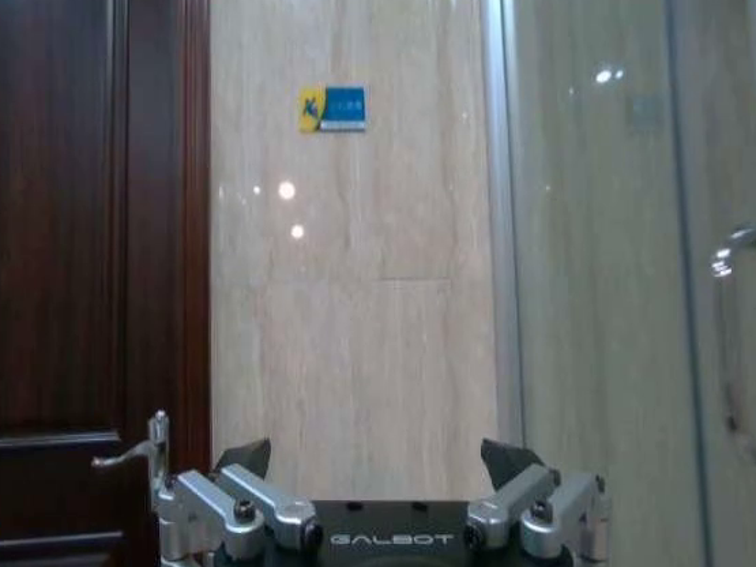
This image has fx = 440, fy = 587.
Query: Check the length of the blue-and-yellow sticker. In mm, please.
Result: 120 mm.
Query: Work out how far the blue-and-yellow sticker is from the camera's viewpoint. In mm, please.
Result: 807 mm.
